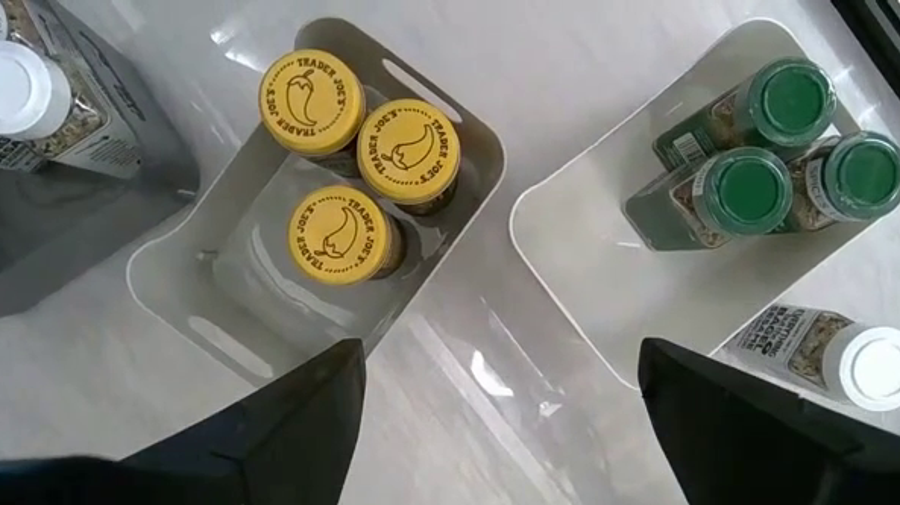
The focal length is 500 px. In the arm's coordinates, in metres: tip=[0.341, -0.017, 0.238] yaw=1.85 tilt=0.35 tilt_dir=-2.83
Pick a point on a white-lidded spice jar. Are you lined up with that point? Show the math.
White-lidded spice jar: pixel (855, 361)
Going straight down, the gripper lands at: (479, 295)
Offset right in the image ≈ 0.192 m
Offset up in the image ≈ -0.028 m
Image right, in the arm's axes = (cos(yaw), sin(yaw)) = (cos(1.85), sin(1.85)) = (-0.276, 0.961)
Image up, in the arm's axes = (-sin(yaw), cos(yaw)) = (-0.961, -0.276)
Move = offset right × image right + offset up × image up = 0.192 × (-0.276, 0.961) + (-0.028) × (-0.961, -0.276) = (-0.026, 0.192) m
Goal = tip + move = (0.341, -0.017) + (-0.026, 0.192) = (0.315, 0.175) m
Length of the move = √((-0.026)² + 0.192²) = 0.194 m
Lined up (within 0.02 m)? 0.194 ≥ 0.02, so no
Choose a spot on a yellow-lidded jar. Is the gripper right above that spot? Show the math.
Yellow-lidded jar: pixel (346, 237)
Going straight down, the gripper lands at: (479, 295)
Offset right in the image ≈ -0.068 m
Offset up in the image ≈ 0.035 m
Image right, in the arm's axes = (cos(yaw), sin(yaw)) = (cos(1.85), sin(1.85)) = (-0.276, 0.961)
Image up, in the arm's axes = (-sin(yaw), cos(yaw)) = (-0.961, -0.276)
Move = offset right × image right + offset up × image up = -0.068 × (-0.276, 0.961) + 0.035 × (-0.961, -0.276) = (-0.015, -0.075) m
Goal = tip + move = (0.341, -0.017) + (-0.015, -0.075) = (0.326, -0.092) m
Length of the move = √((-0.015)² + (-0.075)²) = 0.076 m
Lined up (within 0.02 m)? 0.076 ≥ 0.02, so no
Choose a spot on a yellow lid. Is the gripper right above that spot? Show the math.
Yellow lid: pixel (311, 93)
Going straight down, the gripper lands at: (479, 295)
Offset right in the image ≈ -0.085 m
Offset up in the image ≈ 0.104 m
Image right, in the arm's axes = (cos(yaw), sin(yaw)) = (cos(1.85), sin(1.85)) = (-0.276, 0.961)
Image up, in the arm's axes = (-sin(yaw), cos(yaw)) = (-0.961, -0.276)
Move = offset right × image right + offset up × image up = -0.085 × (-0.276, 0.961) + 0.104 × (-0.961, -0.276) = (-0.076, -0.110) m
Goal = tip + move = (0.341, -0.017) + (-0.076, -0.110) = (0.265, -0.127) m
Length of the move = √((-0.076)² + (-0.110)²) = 0.134 m
Lined up (within 0.02 m)? 0.134 ≥ 0.02, so no
